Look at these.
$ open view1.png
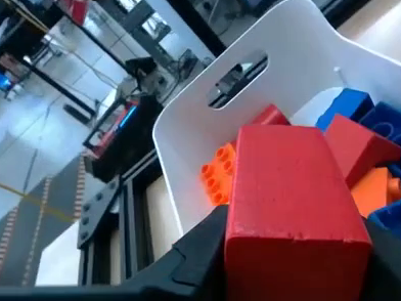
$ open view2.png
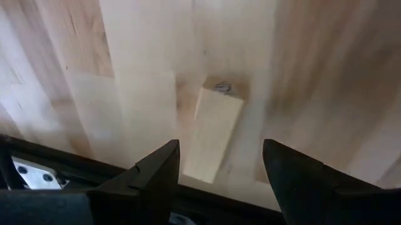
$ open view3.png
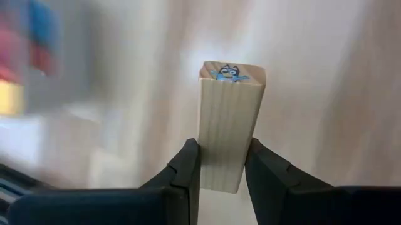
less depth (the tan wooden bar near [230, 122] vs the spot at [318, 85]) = The tan wooden bar near [230, 122]
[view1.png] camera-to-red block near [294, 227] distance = 7.0 centimetres
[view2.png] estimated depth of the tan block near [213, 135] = 12.6 centimetres
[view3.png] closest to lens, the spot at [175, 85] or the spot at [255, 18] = The spot at [255, 18]
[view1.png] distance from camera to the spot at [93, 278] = 31.8 centimetres
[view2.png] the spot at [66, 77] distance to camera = 15.9 centimetres
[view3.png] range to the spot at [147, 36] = 19.5 centimetres
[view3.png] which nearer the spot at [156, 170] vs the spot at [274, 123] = The spot at [274, 123]
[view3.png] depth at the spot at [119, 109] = 21.8 centimetres
